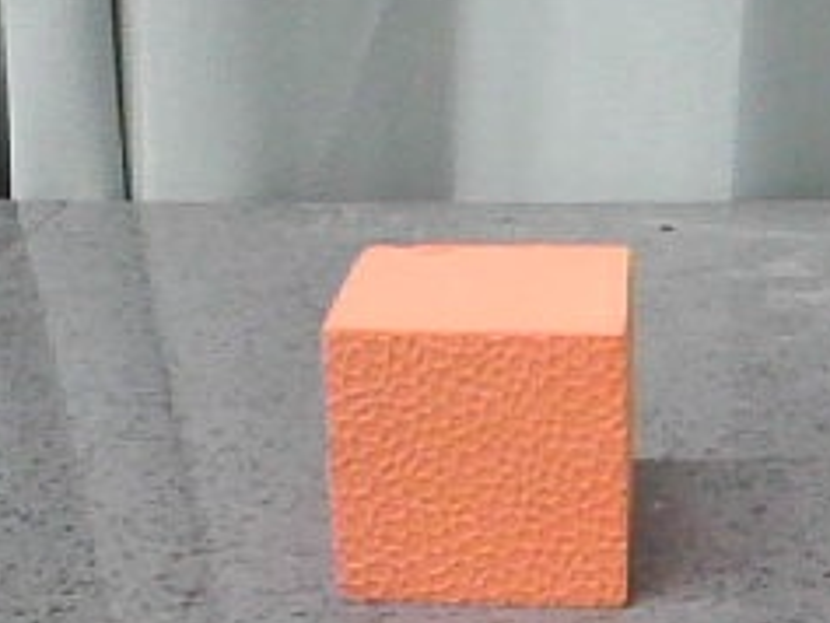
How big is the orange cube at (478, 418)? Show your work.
Real size ≈ 7.7 cm
Endpoints: (478, 246), (478, 600)
Size in the image = 600 - 246 = 354 px
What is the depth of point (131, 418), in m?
0.452
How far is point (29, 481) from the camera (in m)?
0.413
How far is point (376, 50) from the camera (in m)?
0.646
